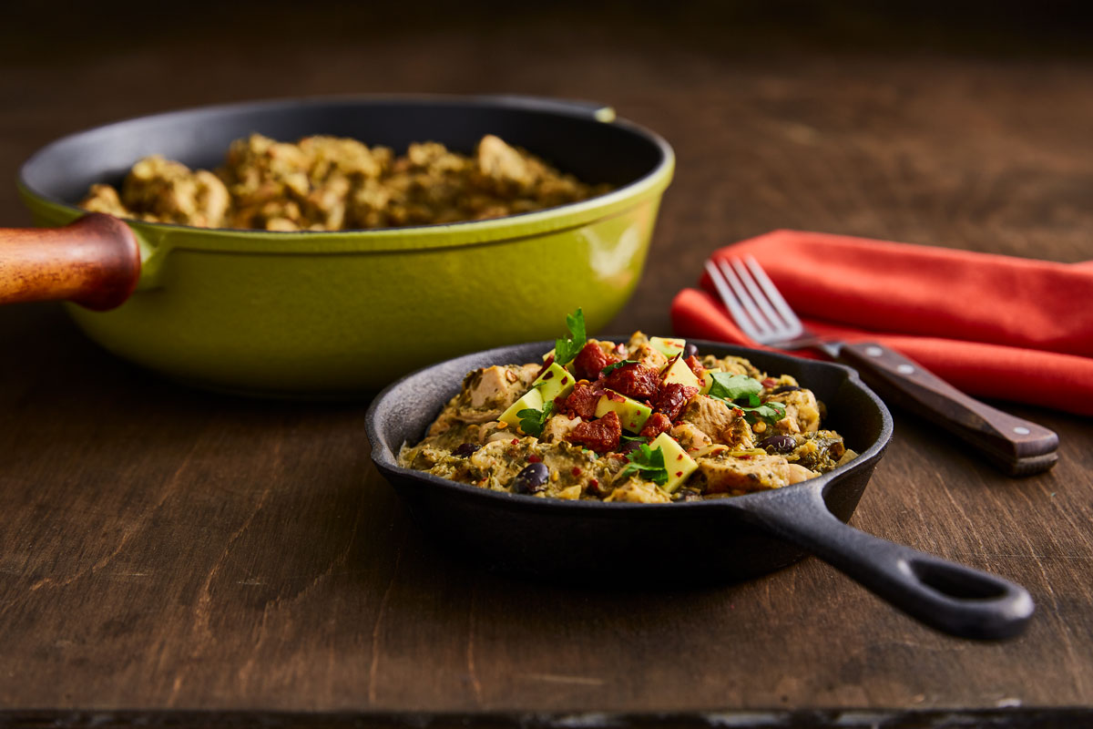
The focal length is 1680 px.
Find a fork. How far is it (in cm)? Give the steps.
Location: (886, 374)
Edges: (706, 269), (1054, 462)
Apparent span = √((1054 - 706)² + (462 - 269)²) = 398 px
Real span ≈ 15.3 cm
Depth = focal length × real span / apparent span = 1680 × 15.3 / 398 = 64.6 cm
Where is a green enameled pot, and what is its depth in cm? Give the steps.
Location: (333, 272)
Edges: (0, 272), (650, 223)
Apparent span = √((650 - 0)² + (272 - 223)²) = 652 px
Real span ≈ 25.0 cm
Depth = focal length × real span / apparent span = 1680 × 25.0 / 652 = 64.4 cm
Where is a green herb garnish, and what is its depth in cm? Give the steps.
Location: (745, 396)
Edges: (710, 374), (781, 418)
Apparent span = √((781 - 710)² + (418 - 374)²) = 84 px
Real span ≈ 2.8 cm
Depth = focal length × real span / apparent span = 1680 × 2.8 / 84 = 56.0 cm
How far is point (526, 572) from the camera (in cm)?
52.3
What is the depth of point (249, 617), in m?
0.522
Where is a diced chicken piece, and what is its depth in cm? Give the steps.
Location: (743, 472)
Edges: (699, 472), (789, 472)
Apparent span = 789 - 699 = 90 px
Real span ≈ 2.7 cm
Depth = focal length × real span / apparent span = 1680 × 2.7 / 90 = 50.4 cm
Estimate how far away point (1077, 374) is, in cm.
64.3
